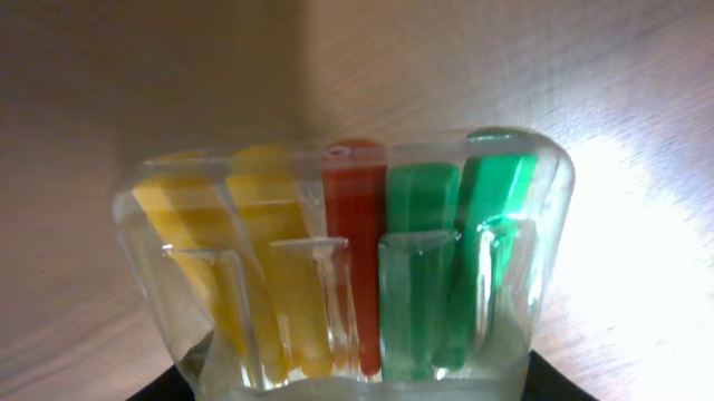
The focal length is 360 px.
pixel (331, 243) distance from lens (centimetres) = 6.0
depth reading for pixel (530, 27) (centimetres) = 11.5
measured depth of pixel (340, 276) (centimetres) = 6.1
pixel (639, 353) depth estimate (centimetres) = 17.9
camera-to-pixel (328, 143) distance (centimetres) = 13.5
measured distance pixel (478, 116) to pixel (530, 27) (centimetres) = 3.2
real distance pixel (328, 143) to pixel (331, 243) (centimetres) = 8.1
